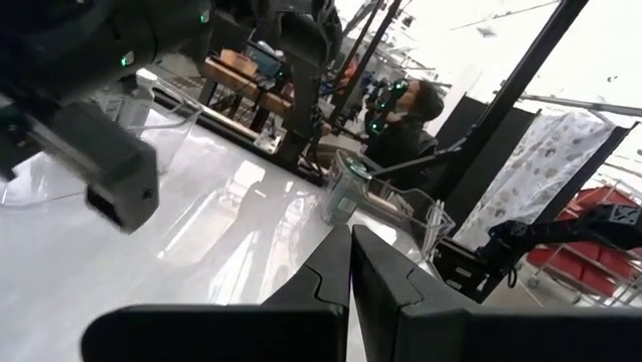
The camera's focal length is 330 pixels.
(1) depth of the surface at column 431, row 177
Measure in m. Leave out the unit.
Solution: 0.850
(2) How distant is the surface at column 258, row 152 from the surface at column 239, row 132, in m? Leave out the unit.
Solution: 0.079
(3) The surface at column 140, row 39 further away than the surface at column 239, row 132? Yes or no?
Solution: no
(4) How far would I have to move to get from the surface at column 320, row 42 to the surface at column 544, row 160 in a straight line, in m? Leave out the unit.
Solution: 2.840
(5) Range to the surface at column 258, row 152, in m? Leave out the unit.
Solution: 0.760
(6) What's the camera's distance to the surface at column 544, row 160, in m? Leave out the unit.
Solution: 2.615
